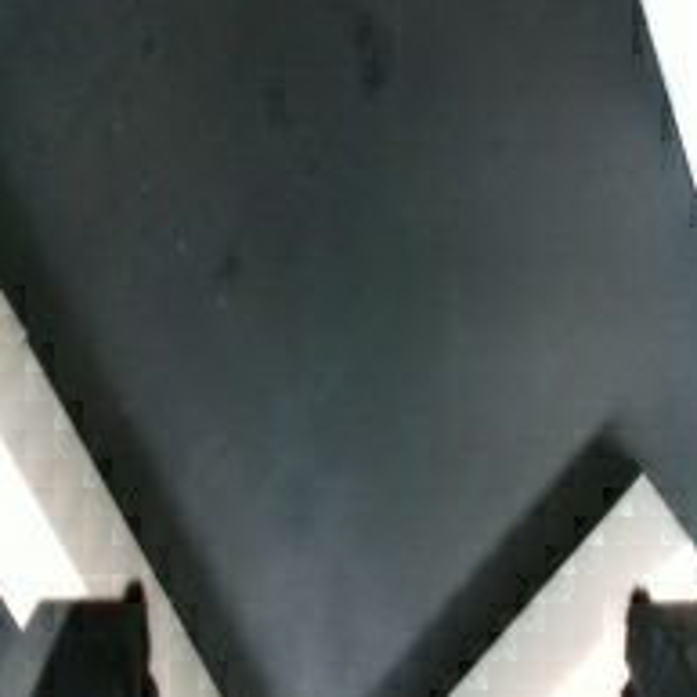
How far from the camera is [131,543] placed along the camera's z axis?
19.8cm

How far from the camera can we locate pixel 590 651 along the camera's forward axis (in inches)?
7.34

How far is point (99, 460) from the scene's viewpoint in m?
0.195

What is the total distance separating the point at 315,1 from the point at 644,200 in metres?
0.114

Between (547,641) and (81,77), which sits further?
(547,641)

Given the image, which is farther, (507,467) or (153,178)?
(507,467)

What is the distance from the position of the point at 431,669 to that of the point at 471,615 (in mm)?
19

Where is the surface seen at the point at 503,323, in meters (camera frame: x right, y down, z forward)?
(0.053, -0.005, 0.194)

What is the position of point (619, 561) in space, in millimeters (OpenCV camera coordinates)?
(92, 41, 196)

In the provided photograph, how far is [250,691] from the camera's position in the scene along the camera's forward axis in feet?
0.700

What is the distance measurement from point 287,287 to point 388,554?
6.6 centimetres

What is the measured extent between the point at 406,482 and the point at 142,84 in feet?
0.374

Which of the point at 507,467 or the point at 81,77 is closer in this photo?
the point at 81,77

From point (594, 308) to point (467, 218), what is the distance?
48 millimetres

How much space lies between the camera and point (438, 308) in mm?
193

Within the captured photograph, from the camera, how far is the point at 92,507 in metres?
0.187

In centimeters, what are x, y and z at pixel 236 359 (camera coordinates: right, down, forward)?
(-3.8, 0.2, 19.2)

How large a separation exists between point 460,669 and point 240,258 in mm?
119

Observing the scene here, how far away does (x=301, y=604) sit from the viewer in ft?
0.684

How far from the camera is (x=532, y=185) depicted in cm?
18.7

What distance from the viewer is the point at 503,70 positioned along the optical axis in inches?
7.10
